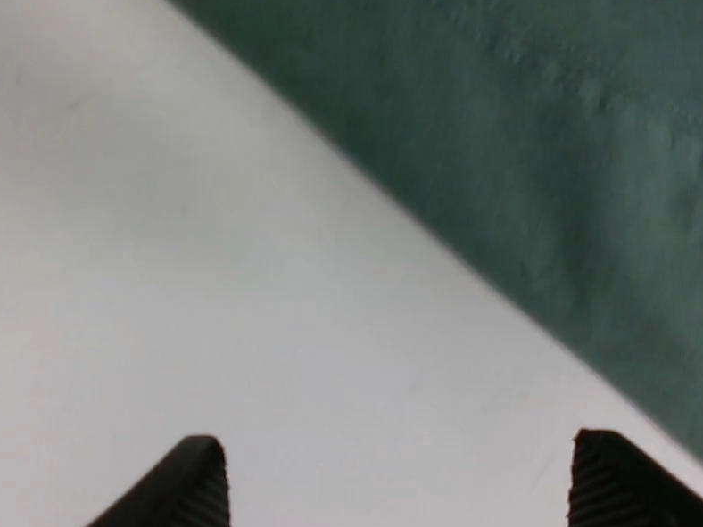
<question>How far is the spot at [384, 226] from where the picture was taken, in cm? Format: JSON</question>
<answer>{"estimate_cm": 19.5}</answer>
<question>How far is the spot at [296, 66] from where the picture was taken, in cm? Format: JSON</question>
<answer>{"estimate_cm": 18.2}</answer>
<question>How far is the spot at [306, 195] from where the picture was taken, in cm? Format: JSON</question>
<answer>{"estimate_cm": 19.0}</answer>
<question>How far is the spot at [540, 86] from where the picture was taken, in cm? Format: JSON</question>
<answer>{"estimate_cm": 18.8}</answer>
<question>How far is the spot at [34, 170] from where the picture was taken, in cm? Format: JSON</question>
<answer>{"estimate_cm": 18.0}</answer>
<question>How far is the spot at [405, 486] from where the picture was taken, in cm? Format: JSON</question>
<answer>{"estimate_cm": 21.3}</answer>
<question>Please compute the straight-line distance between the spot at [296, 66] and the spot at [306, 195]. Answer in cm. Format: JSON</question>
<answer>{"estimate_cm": 2.9}</answer>
